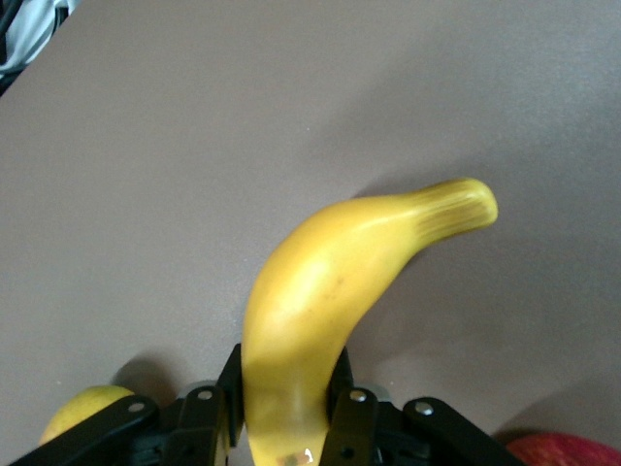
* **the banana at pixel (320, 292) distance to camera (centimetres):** 12
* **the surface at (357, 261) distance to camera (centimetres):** 12
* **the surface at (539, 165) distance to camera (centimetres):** 15
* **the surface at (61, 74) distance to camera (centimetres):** 20
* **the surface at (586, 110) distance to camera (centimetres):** 15
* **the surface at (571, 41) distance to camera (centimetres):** 15
